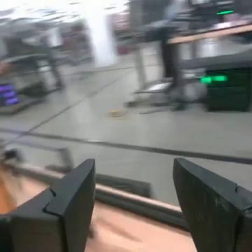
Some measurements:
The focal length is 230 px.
Q1. How much distance separates the camera from the spot at pixel (178, 72) in centimeters?
A1. 280

Q2. How much distance separates the camera from the spot at pixel (75, 157) in centimeters?
A2. 225

Q3. How much distance separates the camera from the spot at pixel (161, 172) in centimeters?
A3. 179

Q4. How much distance separates the camera from the spot at pixel (180, 114) in centimeters?
A4. 265

Q5. How much distance separates the camera from the spot at pixel (184, 176) in centimeters?
A5. 9

Q6. How much distance separates the camera from the spot at pixel (89, 98) in centimeters?
A6. 384

